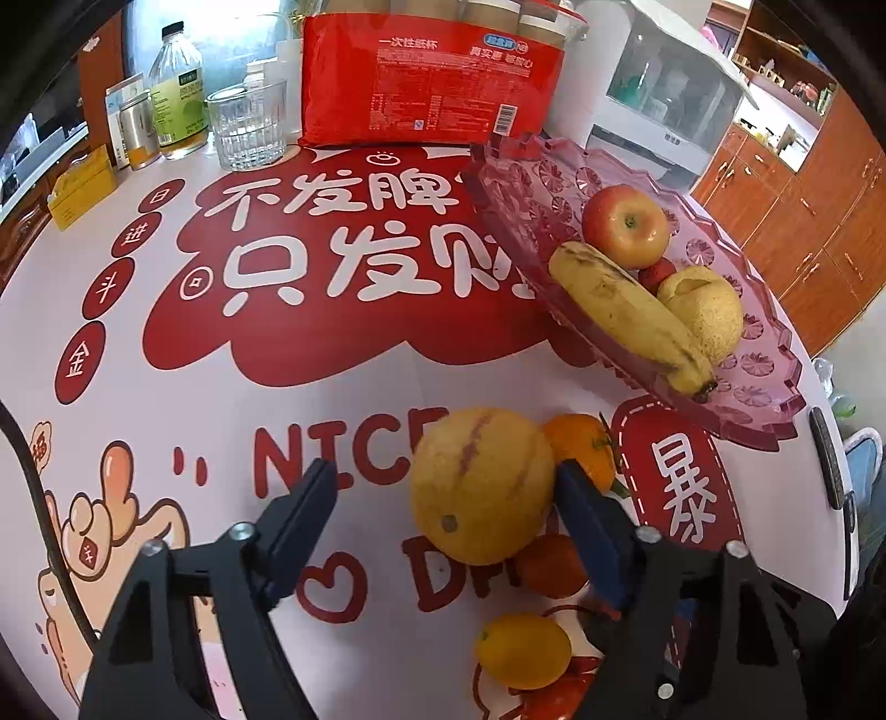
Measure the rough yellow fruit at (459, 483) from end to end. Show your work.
Real span ≈ 4.7 cm
Endpoints: (409, 479), (552, 493)
Span in pixels = √((552 − 409)² + (493 − 479)²) = 144 px
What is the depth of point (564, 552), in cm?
11.1
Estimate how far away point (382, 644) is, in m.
0.101
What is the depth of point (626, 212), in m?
0.193
